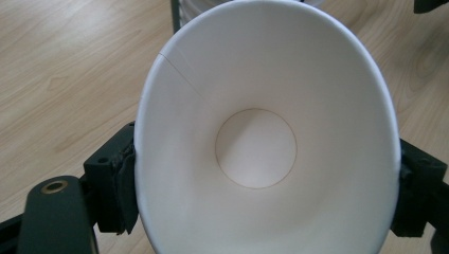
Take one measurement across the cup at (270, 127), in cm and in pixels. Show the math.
Actual size ≈ 8.2 cm
Opposite edges: (136, 127), (396, 127)
Apparent size = 396 - 136 = 260 px
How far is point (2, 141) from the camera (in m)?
0.192
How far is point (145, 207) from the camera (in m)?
0.073
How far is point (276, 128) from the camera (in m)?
0.141
